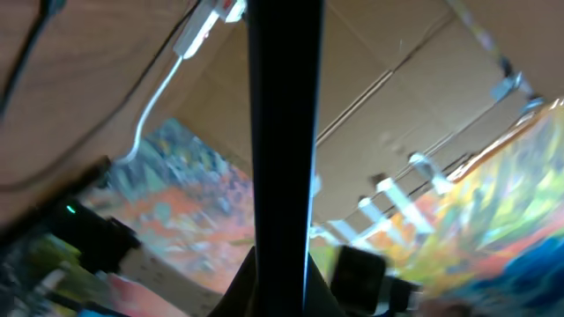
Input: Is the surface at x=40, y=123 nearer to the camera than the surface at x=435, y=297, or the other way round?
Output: The surface at x=40, y=123
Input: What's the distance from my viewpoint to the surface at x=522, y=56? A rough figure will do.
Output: 0.83 m
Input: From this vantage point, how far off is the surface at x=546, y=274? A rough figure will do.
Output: 1.25 m
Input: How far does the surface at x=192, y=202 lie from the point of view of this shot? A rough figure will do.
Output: 1.17 m
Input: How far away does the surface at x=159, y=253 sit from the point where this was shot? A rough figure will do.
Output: 1.31 m
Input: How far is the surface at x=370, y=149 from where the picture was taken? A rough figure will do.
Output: 0.99 m
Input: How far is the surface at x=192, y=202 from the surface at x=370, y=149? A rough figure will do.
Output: 0.73 m
